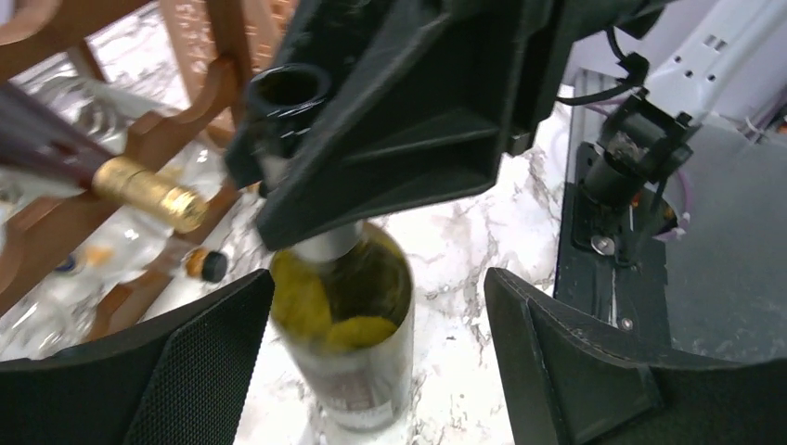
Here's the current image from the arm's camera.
### The dark wine bottle at (45, 147) or the green wine bottle at (342, 296) — which is the hand nearer to?
the green wine bottle

